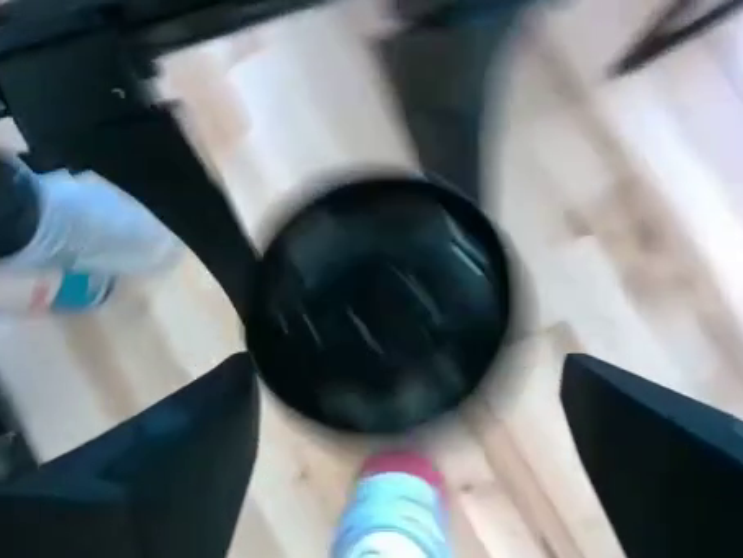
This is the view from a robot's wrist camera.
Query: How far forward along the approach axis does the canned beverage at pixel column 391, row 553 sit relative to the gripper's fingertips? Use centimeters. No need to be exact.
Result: 11
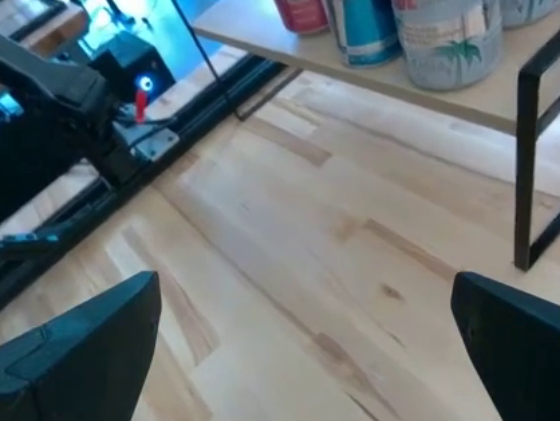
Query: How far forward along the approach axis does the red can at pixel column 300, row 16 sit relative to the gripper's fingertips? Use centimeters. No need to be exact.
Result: 30
